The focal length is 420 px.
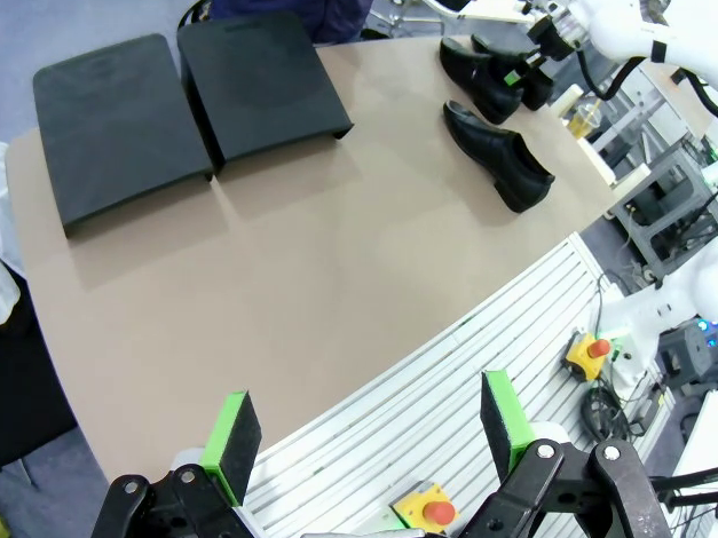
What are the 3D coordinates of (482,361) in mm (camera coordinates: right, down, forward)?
(236, 176, 757)

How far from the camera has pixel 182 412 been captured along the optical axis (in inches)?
17.21

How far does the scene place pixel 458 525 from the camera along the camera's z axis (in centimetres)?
60.9

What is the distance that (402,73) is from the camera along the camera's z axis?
823mm

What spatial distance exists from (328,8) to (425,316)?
2.037 feet

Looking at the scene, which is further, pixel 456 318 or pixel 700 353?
pixel 700 353

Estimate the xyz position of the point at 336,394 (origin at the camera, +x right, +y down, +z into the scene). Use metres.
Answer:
(-0.029, 0.158, 0.509)

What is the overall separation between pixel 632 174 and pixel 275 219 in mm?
1287

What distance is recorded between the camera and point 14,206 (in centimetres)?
44.7

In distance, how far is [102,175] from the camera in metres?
0.442

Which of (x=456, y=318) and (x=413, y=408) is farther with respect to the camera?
(x=413, y=408)

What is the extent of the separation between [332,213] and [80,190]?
1.179ft

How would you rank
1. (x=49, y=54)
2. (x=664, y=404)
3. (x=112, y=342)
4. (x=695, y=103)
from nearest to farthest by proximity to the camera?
1. (x=112, y=342)
2. (x=664, y=404)
3. (x=49, y=54)
4. (x=695, y=103)

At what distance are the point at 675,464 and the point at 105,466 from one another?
2676 millimetres

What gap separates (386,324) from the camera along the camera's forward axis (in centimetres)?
57.2

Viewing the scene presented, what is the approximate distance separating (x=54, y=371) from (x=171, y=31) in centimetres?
183.7

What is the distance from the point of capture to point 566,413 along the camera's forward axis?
0.775 m

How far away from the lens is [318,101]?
60.5cm

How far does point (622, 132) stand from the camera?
220.9 centimetres

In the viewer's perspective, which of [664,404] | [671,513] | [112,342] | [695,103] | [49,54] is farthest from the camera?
[695,103]

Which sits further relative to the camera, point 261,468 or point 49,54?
point 49,54

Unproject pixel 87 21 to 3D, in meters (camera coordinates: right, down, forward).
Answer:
(-1.519, -1.386, 1.662)

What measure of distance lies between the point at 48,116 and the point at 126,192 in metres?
0.171
